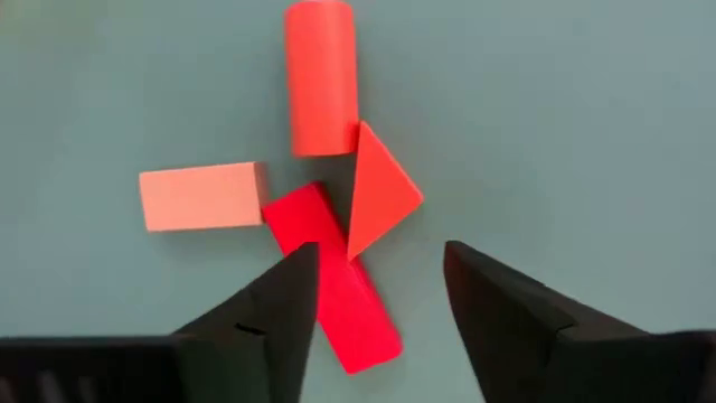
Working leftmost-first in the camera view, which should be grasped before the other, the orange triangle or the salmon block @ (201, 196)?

The salmon block

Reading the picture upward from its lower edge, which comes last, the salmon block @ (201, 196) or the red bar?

The salmon block

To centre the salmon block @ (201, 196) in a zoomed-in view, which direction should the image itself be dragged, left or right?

Right

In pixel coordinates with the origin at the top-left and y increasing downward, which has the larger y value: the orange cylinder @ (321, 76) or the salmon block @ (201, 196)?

The salmon block

